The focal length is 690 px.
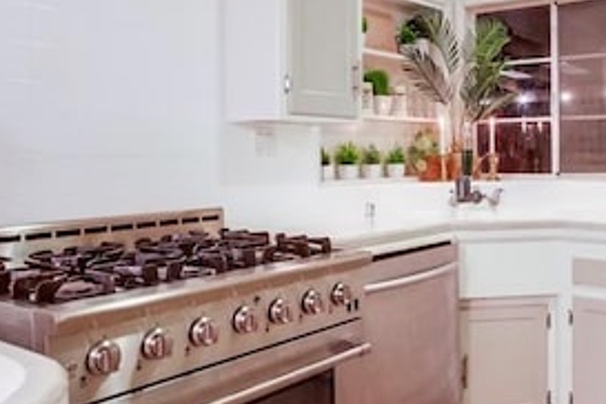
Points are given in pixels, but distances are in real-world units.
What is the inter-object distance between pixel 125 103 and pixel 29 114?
31 centimetres

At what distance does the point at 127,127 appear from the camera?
2.45 meters

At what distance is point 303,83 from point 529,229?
1076 millimetres

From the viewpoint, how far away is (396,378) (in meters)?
2.39

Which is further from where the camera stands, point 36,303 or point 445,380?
point 445,380

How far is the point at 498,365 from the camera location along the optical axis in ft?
9.12

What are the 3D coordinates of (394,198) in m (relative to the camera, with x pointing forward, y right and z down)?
(3.36, 0.45, -0.02)

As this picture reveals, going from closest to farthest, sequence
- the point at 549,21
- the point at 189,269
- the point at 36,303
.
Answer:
1. the point at 36,303
2. the point at 189,269
3. the point at 549,21

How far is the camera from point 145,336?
1.58 metres

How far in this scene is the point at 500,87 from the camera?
12.2 feet

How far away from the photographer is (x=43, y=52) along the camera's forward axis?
2253mm

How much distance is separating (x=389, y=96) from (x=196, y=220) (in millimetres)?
1340

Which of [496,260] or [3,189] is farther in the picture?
[496,260]

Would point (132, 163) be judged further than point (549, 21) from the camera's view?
No

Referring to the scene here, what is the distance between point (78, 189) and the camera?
232cm

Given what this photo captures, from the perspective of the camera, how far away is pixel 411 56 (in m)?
3.65

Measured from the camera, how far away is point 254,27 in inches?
102

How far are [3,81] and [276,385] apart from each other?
3.81 feet

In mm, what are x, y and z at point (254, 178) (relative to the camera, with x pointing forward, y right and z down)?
(2799, -171, -92)

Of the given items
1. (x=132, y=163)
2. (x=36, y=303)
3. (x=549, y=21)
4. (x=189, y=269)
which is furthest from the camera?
(x=549, y=21)

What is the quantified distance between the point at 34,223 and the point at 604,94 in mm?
2697

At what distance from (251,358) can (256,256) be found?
0.29 metres

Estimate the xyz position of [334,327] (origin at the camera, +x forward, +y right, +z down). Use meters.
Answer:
(2.04, 0.10, 0.36)
